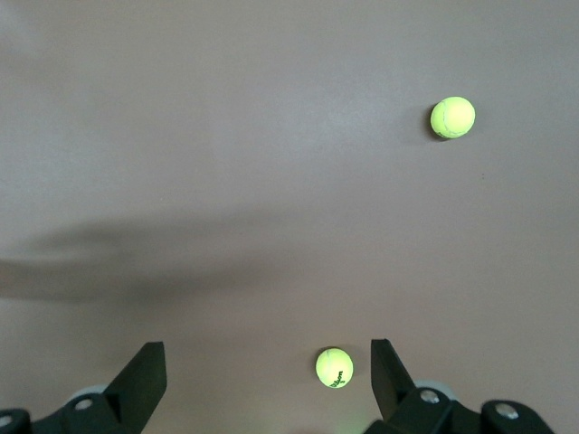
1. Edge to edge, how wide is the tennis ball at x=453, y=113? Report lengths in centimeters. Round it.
7 cm, roughly.
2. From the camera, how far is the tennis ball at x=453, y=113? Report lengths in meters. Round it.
Around 0.56 m.
